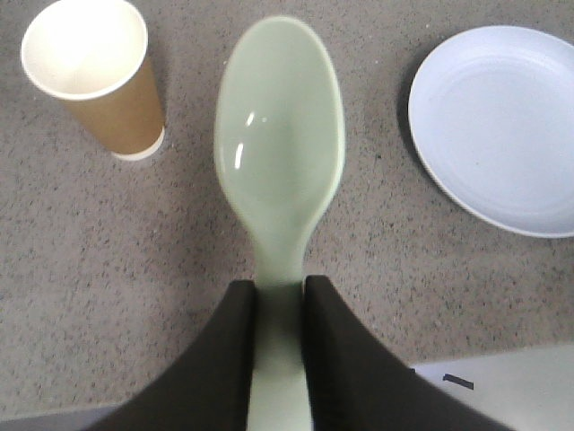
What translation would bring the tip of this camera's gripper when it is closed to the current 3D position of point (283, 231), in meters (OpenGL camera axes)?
(0.001, 0.020, -0.008)

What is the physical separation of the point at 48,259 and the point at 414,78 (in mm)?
378

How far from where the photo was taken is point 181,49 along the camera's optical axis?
47.6 cm

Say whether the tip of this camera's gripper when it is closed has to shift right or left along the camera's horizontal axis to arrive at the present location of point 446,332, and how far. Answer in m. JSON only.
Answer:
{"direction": "right", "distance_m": 0.142}

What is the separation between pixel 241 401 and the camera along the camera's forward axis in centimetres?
7.5

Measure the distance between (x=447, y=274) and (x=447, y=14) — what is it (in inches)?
11.69

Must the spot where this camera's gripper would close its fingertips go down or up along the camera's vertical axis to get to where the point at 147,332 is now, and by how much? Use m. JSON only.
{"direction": "down", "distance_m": 0.084}

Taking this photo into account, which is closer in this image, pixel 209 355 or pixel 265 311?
pixel 209 355

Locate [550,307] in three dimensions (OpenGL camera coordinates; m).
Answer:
(0.237, -0.098, -0.389)

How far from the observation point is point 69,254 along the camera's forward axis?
0.393 metres

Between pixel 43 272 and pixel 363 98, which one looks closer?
pixel 43 272

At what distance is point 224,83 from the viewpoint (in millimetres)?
156

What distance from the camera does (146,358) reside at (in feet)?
1.185

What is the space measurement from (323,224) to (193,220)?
0.392 ft

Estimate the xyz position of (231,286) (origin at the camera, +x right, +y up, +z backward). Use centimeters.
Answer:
(-1.1, -2.3, -10.9)

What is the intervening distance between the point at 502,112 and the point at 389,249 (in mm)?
185

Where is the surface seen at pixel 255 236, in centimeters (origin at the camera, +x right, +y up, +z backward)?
(-0.7, -1.2, -12.7)

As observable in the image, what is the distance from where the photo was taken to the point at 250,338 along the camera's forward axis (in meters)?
0.097

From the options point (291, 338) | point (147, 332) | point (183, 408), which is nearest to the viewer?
point (183, 408)

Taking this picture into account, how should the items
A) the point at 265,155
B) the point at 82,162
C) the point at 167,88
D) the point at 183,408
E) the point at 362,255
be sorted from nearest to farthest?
the point at 183,408 → the point at 265,155 → the point at 362,255 → the point at 82,162 → the point at 167,88

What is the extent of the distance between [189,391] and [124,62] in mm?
373

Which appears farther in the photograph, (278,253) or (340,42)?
(340,42)

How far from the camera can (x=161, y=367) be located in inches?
14.14

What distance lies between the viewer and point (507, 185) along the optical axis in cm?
41.8

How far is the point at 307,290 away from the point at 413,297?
0.308 meters

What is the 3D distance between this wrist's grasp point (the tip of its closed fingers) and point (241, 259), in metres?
0.276

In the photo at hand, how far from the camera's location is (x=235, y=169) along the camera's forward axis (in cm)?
14.3
